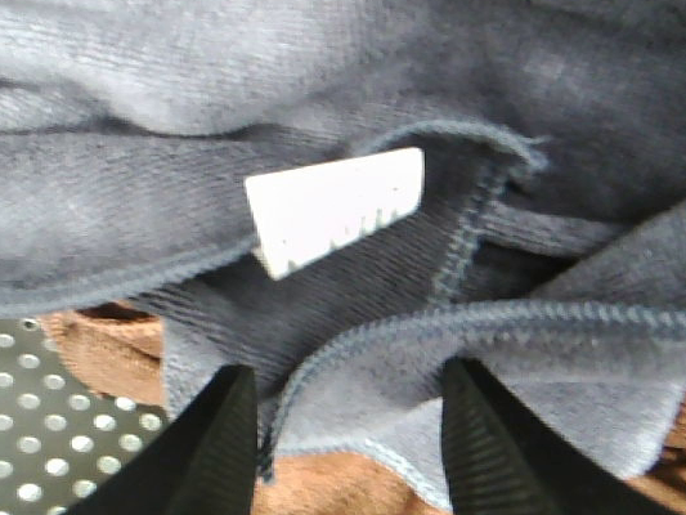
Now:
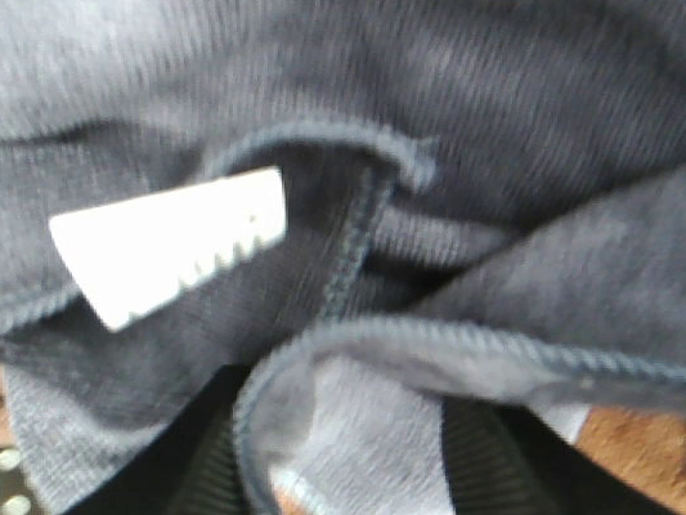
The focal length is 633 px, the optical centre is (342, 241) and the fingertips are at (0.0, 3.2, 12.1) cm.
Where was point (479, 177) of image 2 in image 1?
[586, 176]
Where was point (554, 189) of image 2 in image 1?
[658, 189]
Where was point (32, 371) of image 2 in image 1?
[186, 329]
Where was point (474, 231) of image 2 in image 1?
[579, 226]
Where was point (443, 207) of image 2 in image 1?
[550, 205]
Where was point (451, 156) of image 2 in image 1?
[561, 157]
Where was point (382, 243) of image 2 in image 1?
[494, 236]
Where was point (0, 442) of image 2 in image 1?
[150, 400]
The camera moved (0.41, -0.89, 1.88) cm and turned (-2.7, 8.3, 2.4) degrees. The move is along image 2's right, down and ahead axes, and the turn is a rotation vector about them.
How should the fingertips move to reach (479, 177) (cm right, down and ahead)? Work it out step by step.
Same point in image 1: (586, 176)
Lens distortion: small
With the camera's turn undone = (586, 176) rotated by (2.7, -8.3, -2.4) degrees = (483, 141)
Shift in y = 141 − 177 = -36 px
Pixels from centre = 141 − 241 = -100 px
Depth = (focal length × move down − pixels from centre × move ahead) ÷ shift = (633 × (-0.89) − (-100) × 1.88) ÷ (-36) = (-563.37 − (-188)) ÷ (-36) = -375.37 ÷ (-36) = 10.4 cm
Right of the camera = (x − centre x) × depth ÷ focal length = (479 − 342) × 10.4 ÷ 633 = 2.3 cm
Down from the camera = (y − centre y) × depth ÷ focal length = (177 − 241) × 10.4 ÷ 633 = -1.1 cm
From the fingertips = (right, down, depth) − fingertips = (2.3, -1.1, 10.4) − (0.0, 3.2, 12.1) = (2.3, -4.3, -1.7) cm
Between the fingers? no
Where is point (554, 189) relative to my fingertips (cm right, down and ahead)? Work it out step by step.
Same point in image 1: (658, 189)
Lens distortion: small
With the camera's turn undone = (658, 189) rotated by (2.7, -8.3, -2.4) degrees = (549, 152)
Shift in y = 152 − 189 = -37 px
Pixels from centre = 152 − 241 = -89 px
Depth = (focal length × move down − pixels from centre × move ahead) ÷ shift = (633 × (-0.89) − (-89) × 1.88) ÷ (-37) = (-563.37 − (-167.32)) ÷ (-37) = -396.05 ÷ (-37) = 10.7 cm
Right of the camera = (x − centre x) × depth ÷ focal length = (554 − 342) × 10.7 ÷ 633 = 3.6 cm
Down from the camera = (y − centre y) × depth ÷ focal length = (189 − 241) × 10.7 ÷ 633 = -0.9 cm
From the fingertips = (right, down, depth) − fingertips = (3.6, -0.9, 10.7) − (0.0, 3.2, 12.1) = (3.6, -4.1, -1.4) cm
Between the fingers? no
